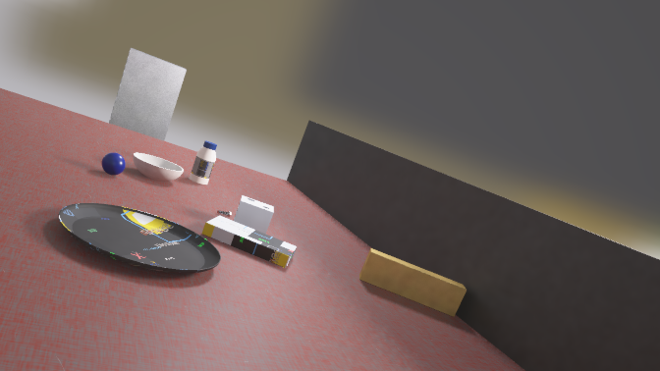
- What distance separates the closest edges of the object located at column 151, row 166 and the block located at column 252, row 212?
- 7.2in
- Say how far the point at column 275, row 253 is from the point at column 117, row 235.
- 9.9in
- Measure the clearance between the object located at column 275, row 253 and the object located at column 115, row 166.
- 8.9in
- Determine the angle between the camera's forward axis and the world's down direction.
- 84 degrees
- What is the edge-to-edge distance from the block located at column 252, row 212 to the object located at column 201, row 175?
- 10.7in
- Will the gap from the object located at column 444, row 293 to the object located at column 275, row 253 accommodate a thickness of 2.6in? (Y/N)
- Y
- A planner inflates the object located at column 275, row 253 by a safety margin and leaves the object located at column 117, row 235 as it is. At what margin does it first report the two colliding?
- 2.3in
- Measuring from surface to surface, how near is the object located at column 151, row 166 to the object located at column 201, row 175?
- 3.0in
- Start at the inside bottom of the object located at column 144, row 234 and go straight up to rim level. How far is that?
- 0.5in
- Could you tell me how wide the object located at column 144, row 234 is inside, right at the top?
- 8.2in
